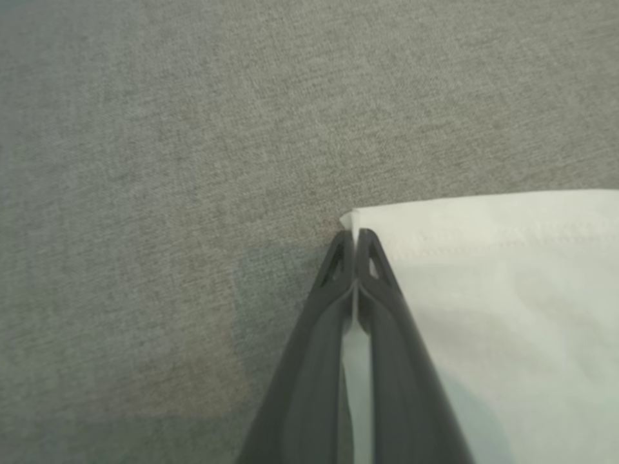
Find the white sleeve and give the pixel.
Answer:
(545, 270)

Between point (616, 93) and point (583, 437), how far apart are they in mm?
126

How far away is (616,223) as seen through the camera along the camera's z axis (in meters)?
0.094

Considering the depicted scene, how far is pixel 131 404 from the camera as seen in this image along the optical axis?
9.8cm

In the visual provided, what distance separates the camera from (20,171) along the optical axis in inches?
4.50

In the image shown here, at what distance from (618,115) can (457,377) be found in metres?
0.117

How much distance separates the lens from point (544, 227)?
0.097 metres

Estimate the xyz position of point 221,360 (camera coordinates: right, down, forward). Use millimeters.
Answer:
(-26, 39, 98)

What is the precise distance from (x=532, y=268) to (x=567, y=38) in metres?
0.101

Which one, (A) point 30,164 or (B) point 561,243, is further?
(A) point 30,164

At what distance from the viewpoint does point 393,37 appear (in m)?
0.118

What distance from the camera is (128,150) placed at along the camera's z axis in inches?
4.45

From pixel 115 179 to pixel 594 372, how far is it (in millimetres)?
165

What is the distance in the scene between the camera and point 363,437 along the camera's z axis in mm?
90

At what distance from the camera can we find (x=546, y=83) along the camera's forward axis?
0.109 meters

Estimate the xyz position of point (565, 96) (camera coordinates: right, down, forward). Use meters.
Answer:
(0.099, -0.052, 0.107)
